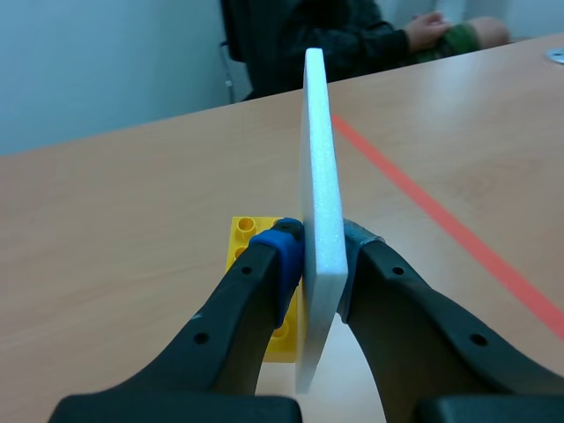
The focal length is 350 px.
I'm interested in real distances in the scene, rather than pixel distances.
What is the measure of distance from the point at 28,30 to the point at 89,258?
0.648 metres

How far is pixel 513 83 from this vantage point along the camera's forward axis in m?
0.494

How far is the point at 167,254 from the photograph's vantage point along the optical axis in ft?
0.972

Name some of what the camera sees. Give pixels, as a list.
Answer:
- yellow brick (248, 237)

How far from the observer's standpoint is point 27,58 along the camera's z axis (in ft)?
2.240

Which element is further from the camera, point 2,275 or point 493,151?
point 493,151

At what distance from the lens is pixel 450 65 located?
1.786 ft

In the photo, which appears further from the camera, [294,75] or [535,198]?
[294,75]

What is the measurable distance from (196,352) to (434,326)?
47 millimetres

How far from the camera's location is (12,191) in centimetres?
36.7

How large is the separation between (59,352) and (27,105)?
71.8 cm

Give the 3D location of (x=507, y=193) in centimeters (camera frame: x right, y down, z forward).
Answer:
(21.5, -2.5, 33.3)

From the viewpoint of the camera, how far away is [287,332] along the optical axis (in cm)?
14.4

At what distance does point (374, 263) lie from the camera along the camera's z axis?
3.67 inches

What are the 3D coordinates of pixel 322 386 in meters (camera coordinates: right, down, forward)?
(0.024, 0.105, 0.216)

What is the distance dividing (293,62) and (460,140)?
1.419 ft

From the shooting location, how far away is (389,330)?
0.088 metres

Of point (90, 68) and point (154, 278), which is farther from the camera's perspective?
point (90, 68)
